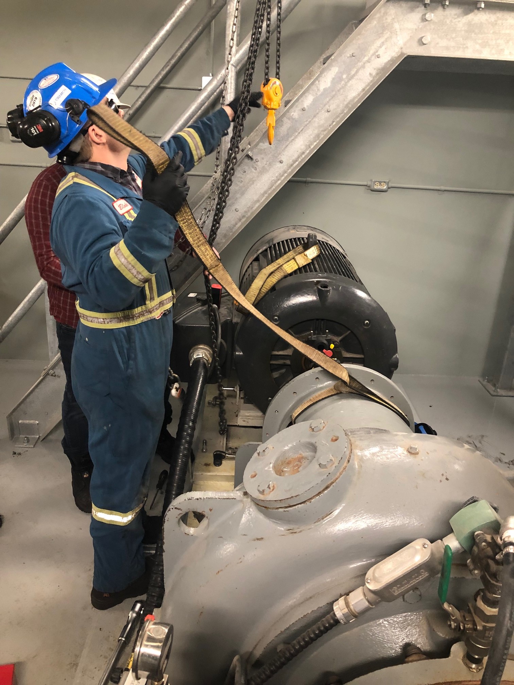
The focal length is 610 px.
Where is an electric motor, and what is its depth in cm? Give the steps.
Location: (308, 316)
Opposite edges: (237, 372), (358, 277)
Size in the image = √((358 − 237)² + (372 − 277)²) = 154 px
Real size ≈ 51.2 cm
Distance = focal length × real size ÷ size in the image = 610 × 51.2 ÷ 154 = 202.8 cm
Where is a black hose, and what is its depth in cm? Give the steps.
Location: (177, 472)
Opposite edges: (144, 616), (202, 357)
Size in the image = √((202 − 144)² + (616 − 357)²) = 265 px
Real size ≈ 79.9 cm
Distance = focal length × real size ÷ size in the image = 610 × 79.9 ÷ 265 = 183.9 cm
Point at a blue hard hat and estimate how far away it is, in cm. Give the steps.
Location: (57, 97)
Opposite edges: (45, 148), (74, 70)
Size in the image = √((74 − 45)² + (148 − 70)²) = 83 px
Real size ≈ 24.1 cm
Distance = focal length × real size ÷ size in the image = 610 × 24.1 ÷ 83 = 177.1 cm
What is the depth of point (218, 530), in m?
1.210
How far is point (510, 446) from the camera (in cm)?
288.3
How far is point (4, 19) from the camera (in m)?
2.830
